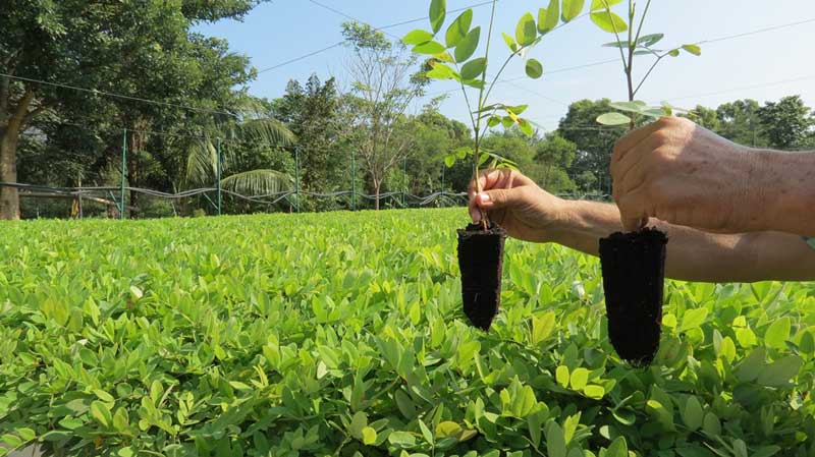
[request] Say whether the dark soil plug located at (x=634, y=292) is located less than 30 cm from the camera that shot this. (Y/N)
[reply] N
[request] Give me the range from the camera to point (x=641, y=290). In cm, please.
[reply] 52.8 cm
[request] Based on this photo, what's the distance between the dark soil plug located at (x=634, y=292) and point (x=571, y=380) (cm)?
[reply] 9.7 cm
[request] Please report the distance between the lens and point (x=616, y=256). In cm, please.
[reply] 53.3 cm
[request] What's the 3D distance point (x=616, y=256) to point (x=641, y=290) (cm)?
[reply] 3.6 cm
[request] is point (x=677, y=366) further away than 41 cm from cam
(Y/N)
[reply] Y
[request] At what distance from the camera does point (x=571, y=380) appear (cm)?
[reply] 52.9 cm
